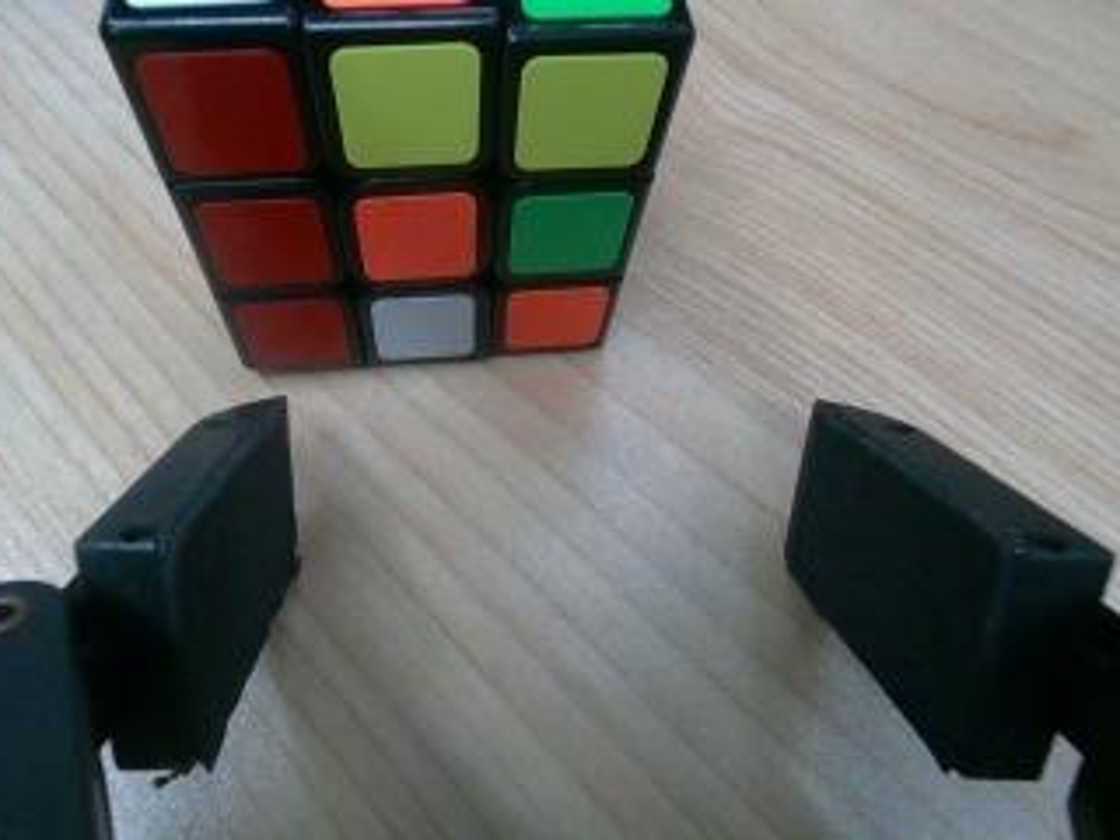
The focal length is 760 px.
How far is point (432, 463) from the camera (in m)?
0.111
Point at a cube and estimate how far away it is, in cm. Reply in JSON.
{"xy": [404, 180], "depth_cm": 7.5}
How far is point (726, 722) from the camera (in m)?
0.093
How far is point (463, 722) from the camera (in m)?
0.094
